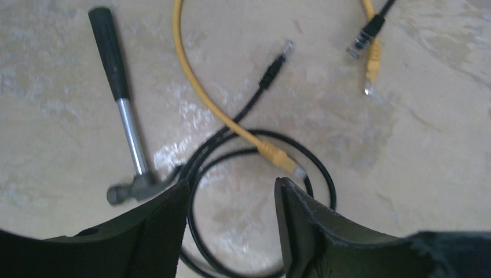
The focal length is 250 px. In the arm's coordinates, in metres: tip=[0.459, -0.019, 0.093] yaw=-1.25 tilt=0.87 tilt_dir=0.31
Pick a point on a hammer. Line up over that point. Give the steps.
Hammer: pixel (143, 187)
Spot straight below the gripper: (237, 170)
Offset right in the image: about -0.077 m
Offset up in the image: about -0.013 m
Image right, in the arm's axes = (cos(yaw), sin(yaw)) = (cos(-1.25), sin(-1.25)) = (0.315, -0.949)
Image up, in the arm's axes = (-sin(yaw), cos(yaw)) = (0.949, 0.315)
Move = offset right * image right + offset up * image up = -0.077 * (0.315, -0.949) + (-0.013) * (0.949, 0.315) = (-0.037, 0.069) m
Goal = tip + move = (0.459, -0.019) + (-0.037, 0.069) = (0.422, 0.050) m
Distance to move = sqrt((-0.037)^2 + 0.069^2) = 0.078 m
Lined up before moving (within 0.02 m)? 0.078 >= 0.02, so no
